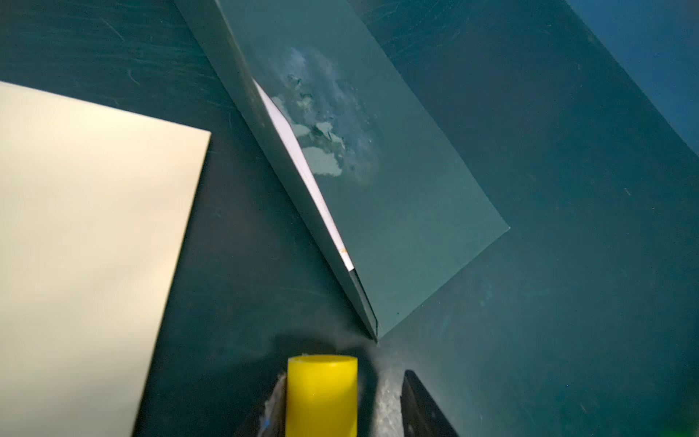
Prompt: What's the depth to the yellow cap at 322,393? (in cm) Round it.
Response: 8

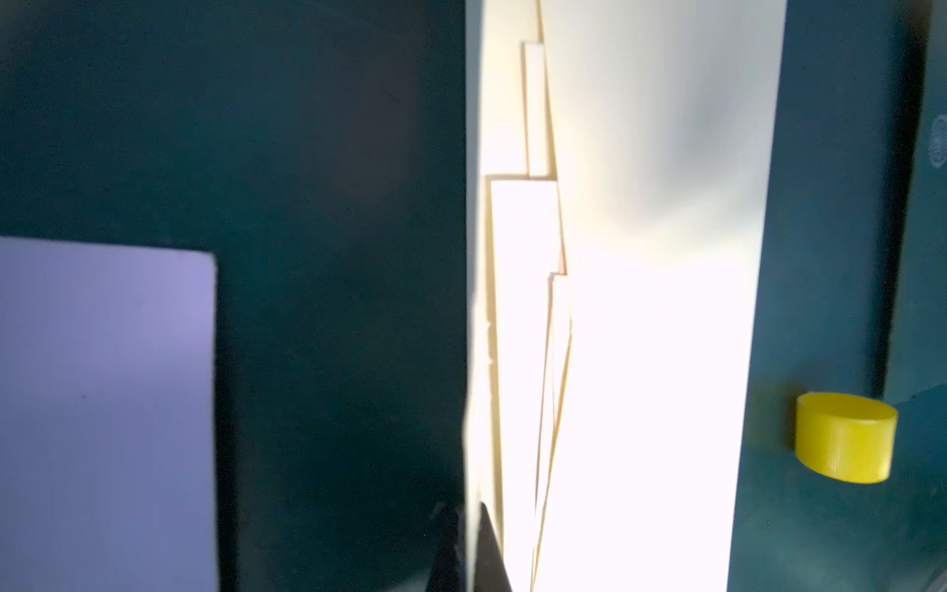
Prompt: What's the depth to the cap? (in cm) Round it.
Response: 12

